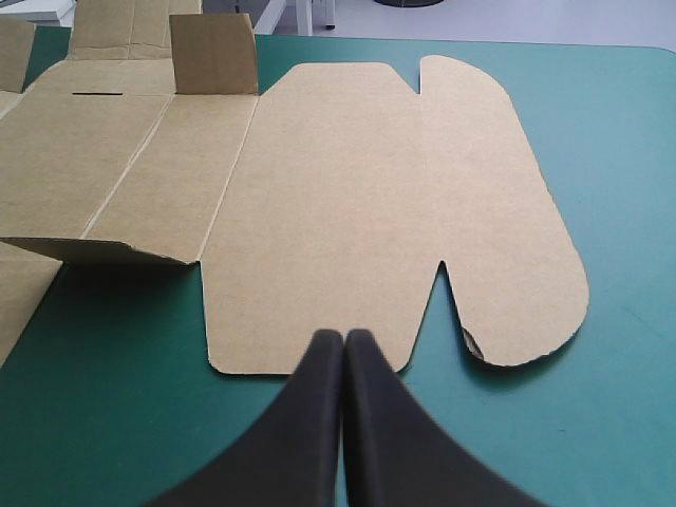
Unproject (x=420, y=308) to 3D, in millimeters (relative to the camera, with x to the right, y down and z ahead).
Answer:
(55, 53, 342)

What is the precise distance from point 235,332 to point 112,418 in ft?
0.266

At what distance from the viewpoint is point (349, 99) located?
563mm

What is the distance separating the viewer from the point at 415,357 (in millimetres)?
315

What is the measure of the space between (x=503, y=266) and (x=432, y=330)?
0.261ft

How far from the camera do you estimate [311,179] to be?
454 millimetres

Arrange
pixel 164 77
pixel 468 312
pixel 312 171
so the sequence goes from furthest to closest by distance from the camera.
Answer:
1. pixel 164 77
2. pixel 312 171
3. pixel 468 312

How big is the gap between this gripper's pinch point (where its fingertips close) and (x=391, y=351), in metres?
0.201

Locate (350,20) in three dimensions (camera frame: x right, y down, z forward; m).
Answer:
(0.026, -0.401, 1.010)

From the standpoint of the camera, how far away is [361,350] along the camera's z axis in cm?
10.6

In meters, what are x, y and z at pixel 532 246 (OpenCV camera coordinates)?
(0.145, 0.013, 0.387)

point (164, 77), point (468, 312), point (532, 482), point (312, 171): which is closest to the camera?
point (532, 482)

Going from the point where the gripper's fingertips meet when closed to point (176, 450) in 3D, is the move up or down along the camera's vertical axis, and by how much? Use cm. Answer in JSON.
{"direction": "down", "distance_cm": 8.3}

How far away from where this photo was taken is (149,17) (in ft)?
2.073

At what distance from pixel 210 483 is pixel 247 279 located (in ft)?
0.992

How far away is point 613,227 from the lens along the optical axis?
406 millimetres

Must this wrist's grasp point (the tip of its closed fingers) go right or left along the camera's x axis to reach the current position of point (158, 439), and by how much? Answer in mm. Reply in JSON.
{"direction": "left", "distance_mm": 95}

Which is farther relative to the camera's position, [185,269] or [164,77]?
[164,77]

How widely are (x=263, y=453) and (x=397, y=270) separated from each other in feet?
0.991

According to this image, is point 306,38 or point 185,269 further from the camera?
point 306,38

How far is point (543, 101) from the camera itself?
562 millimetres

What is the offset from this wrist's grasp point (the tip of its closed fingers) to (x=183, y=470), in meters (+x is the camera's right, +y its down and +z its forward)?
(-0.078, 0.089, 0.142)

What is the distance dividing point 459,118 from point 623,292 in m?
0.245

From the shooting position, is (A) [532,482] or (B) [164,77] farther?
(B) [164,77]

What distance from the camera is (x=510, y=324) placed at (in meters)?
0.331

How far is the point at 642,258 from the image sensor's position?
0.379m

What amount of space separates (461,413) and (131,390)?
186 mm
